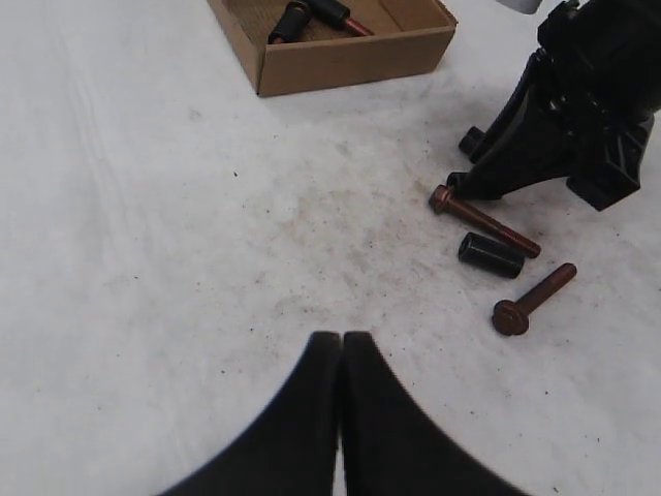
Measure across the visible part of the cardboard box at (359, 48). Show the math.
Actual span ≈ 15.9 cm
Edges: (233, 48), (446, 48)
Span in the image = 446 − 233 = 213 px
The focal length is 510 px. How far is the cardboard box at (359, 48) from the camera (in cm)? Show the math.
Depth = focal length × actual span ÷ span in the image = 510 × 15.9 ÷ 213 = 38.1 cm
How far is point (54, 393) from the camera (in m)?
0.219
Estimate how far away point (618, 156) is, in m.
0.217
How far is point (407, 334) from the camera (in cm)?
27.1
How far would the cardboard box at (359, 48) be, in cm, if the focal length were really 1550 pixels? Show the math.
Depth = focal length × actual span ÷ span in the image = 1550 × 15.9 ÷ 213 = 115.7 cm
